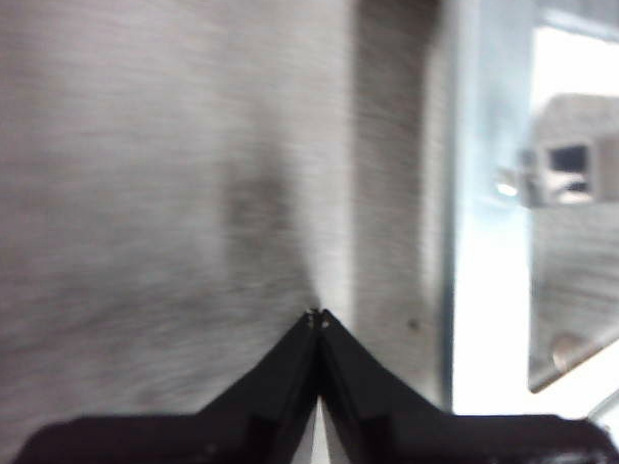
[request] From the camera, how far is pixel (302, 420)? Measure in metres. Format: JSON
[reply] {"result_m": 0.097}
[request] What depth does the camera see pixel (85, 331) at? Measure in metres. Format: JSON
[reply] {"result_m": 0.094}
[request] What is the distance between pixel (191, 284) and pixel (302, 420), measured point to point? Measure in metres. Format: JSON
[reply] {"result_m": 0.038}
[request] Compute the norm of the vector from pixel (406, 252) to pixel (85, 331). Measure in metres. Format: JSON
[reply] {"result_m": 0.089}
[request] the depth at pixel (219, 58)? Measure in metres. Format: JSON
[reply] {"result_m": 0.101}
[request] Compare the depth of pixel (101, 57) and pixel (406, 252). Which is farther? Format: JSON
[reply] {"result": "pixel (406, 252)"}
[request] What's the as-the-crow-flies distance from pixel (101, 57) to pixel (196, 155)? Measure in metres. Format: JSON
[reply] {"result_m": 0.025}
